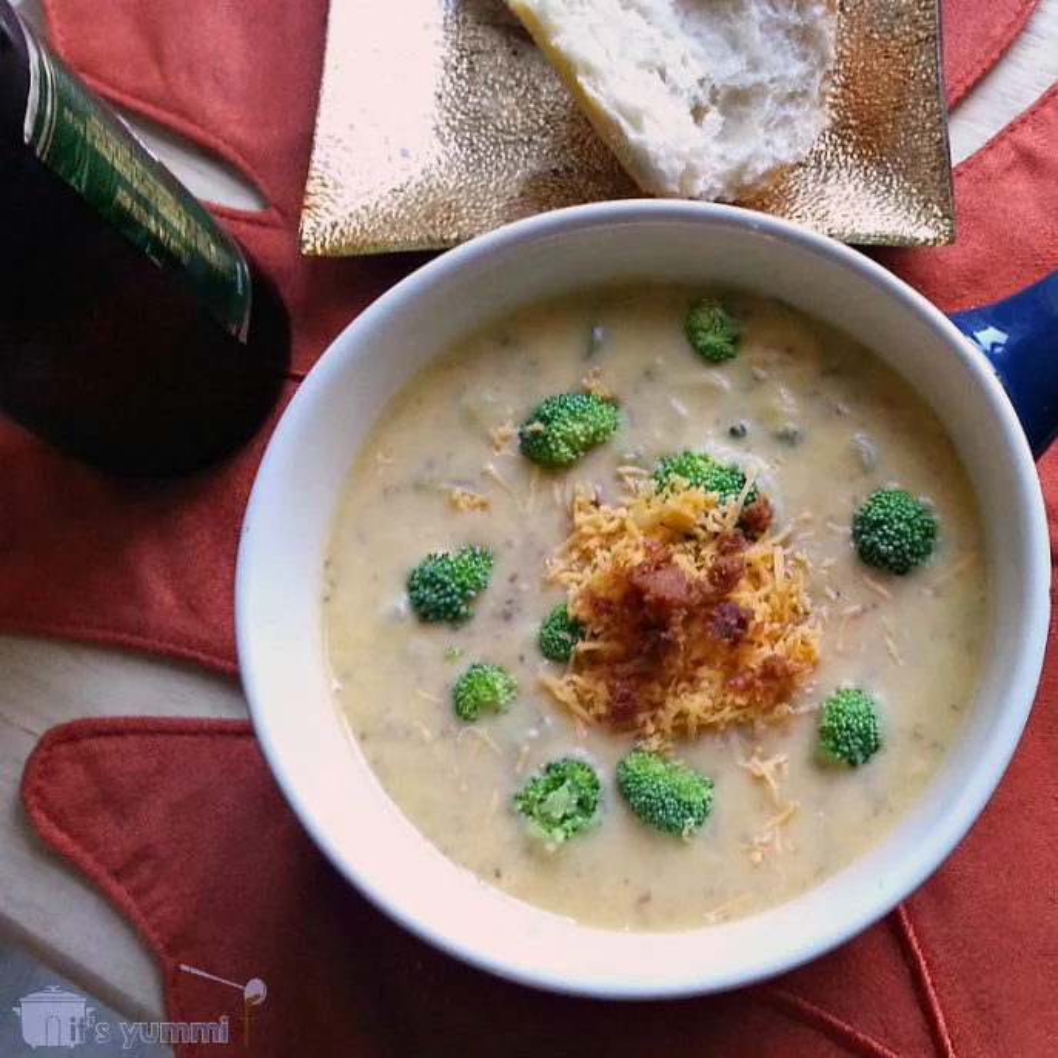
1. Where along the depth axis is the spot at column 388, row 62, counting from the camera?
35.4 cm
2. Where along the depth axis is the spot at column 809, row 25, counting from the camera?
34.2 cm
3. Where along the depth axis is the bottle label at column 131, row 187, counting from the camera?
30.0 cm
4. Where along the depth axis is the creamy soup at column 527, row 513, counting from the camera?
31.1 cm
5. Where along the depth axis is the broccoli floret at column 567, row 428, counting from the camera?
30.8 cm
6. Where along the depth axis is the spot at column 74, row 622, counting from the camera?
34.0 cm
